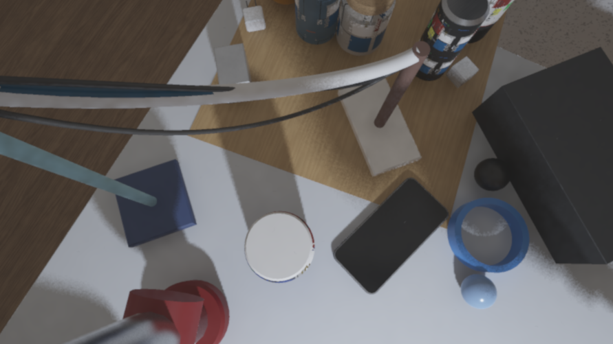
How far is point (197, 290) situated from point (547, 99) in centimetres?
46.6

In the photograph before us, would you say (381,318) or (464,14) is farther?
(381,318)

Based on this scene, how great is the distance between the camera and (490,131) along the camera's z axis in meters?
0.49

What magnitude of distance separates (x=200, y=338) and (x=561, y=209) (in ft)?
1.43

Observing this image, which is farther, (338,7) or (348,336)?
(338,7)

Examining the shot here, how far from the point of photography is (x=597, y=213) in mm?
398

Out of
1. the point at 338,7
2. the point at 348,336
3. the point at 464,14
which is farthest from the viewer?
the point at 338,7

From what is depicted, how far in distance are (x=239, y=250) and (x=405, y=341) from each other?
232 mm

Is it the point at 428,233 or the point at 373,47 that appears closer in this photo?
the point at 428,233

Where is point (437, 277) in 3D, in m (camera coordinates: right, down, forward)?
(0.166, 0.134, 0.459)

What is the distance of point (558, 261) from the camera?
1.501 ft

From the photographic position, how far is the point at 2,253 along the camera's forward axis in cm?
128.9

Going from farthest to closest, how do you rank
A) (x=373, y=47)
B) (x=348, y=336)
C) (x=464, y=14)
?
(x=373, y=47) > (x=348, y=336) > (x=464, y=14)

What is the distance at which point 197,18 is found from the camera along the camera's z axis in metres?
1.52

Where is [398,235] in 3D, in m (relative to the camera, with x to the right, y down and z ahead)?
(0.117, 0.081, 0.462)

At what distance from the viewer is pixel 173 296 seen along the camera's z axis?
1.108 ft

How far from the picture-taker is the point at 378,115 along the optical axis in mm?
460

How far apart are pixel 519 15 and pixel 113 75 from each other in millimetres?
1407

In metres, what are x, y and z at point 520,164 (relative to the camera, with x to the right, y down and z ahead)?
(0.267, -0.009, 0.455)

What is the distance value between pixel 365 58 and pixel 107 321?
0.49 m

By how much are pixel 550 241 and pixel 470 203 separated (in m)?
0.11

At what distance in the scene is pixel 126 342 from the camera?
0.23m

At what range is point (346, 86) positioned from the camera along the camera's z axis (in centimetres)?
33.4
